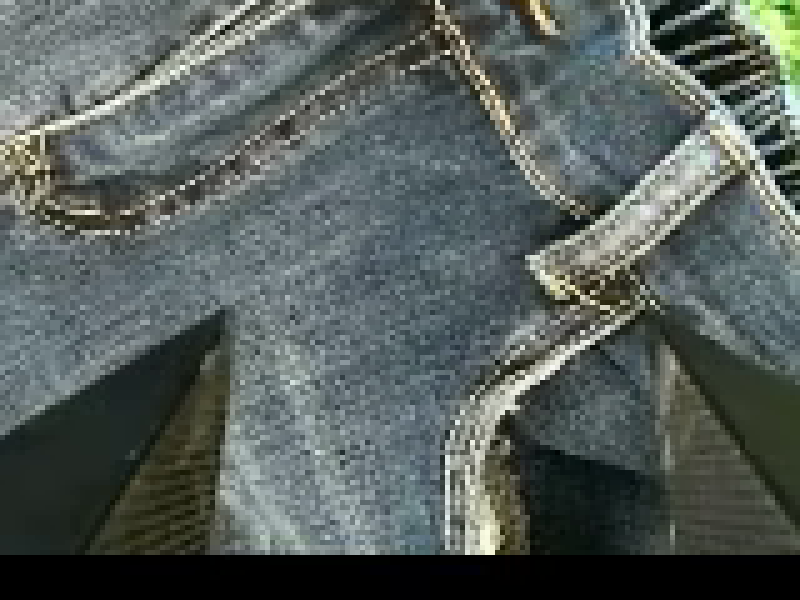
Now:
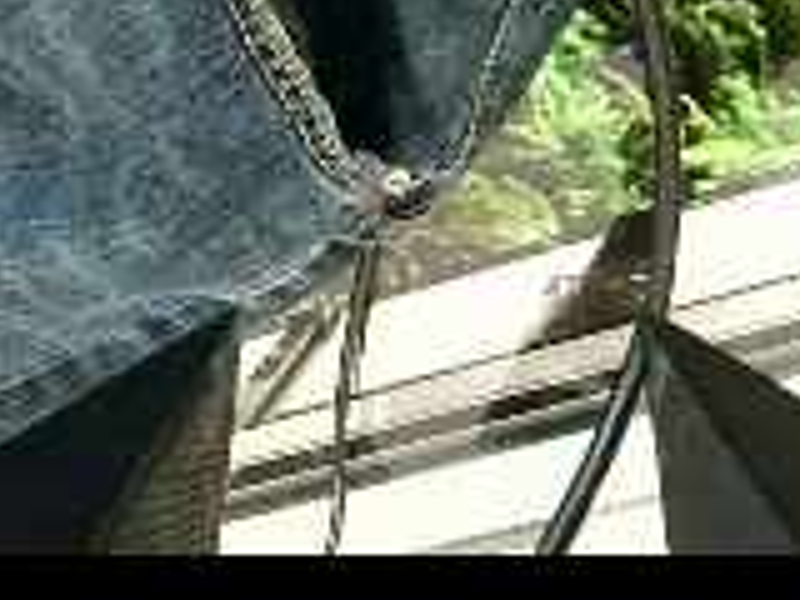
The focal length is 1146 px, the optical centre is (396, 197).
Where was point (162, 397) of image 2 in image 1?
on the gripper
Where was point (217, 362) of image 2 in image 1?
on the gripper
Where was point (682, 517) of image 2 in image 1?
on the gripper
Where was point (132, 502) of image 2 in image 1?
on the gripper
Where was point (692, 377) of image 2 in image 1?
on the gripper
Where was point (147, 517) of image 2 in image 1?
on the gripper
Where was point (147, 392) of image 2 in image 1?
on the gripper
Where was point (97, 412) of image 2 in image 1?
on the gripper
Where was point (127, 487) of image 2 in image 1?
on the gripper
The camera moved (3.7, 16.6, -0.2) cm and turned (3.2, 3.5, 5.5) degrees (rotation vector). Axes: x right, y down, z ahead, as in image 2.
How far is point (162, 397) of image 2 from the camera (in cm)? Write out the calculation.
Match in image 1: it moves with the camera, so can't triangulate
Estimated depth ~ 13.2 cm
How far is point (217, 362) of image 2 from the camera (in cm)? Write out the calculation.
Match in image 1: it moves with the camera, so can't triangulate
Estimated depth ~ 14.6 cm
